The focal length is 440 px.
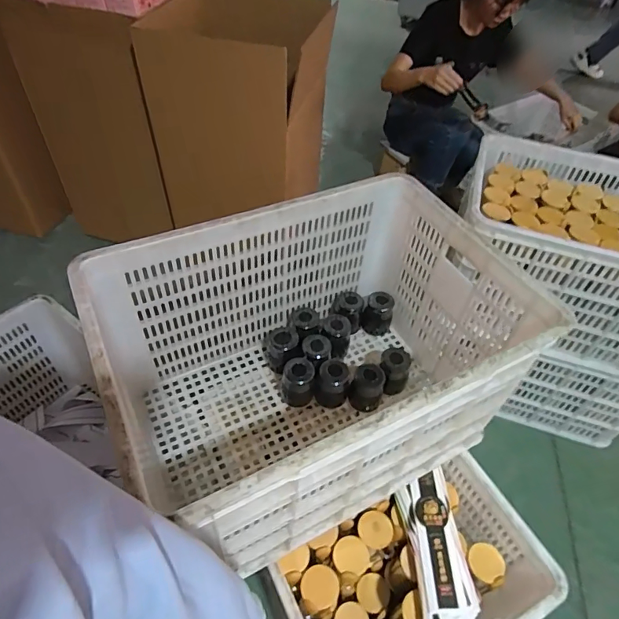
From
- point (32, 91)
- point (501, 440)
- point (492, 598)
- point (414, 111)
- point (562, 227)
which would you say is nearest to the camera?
point (492, 598)

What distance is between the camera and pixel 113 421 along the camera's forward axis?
0.481 metres

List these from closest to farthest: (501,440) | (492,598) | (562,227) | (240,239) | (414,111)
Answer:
(240,239) < (492,598) < (562,227) < (501,440) < (414,111)

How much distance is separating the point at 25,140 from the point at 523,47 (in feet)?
5.576

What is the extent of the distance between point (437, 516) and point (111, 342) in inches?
26.15

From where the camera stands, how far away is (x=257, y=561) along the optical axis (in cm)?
69.1

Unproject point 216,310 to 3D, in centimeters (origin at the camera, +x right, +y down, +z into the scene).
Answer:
(-17.9, 0.2, 85.3)

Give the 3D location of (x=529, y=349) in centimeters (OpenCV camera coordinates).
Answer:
(28.8, 5.3, 58.2)

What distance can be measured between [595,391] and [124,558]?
3.854 feet

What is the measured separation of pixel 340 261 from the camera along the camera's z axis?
927mm

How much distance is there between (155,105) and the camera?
1.324 m

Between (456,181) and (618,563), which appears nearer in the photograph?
(618,563)

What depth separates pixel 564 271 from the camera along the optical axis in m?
0.916

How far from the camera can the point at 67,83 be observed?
1.321m

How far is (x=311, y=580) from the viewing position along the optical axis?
792 millimetres

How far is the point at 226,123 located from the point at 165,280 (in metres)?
0.830

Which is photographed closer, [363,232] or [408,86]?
[363,232]

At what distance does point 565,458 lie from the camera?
1.220 metres

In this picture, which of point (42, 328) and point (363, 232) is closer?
point (363, 232)

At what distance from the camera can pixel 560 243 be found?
0.871 m

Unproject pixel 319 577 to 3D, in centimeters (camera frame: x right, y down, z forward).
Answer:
(1.8, 47.9, 79.5)

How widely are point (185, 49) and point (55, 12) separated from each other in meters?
0.364

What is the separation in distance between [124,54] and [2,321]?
0.748 m
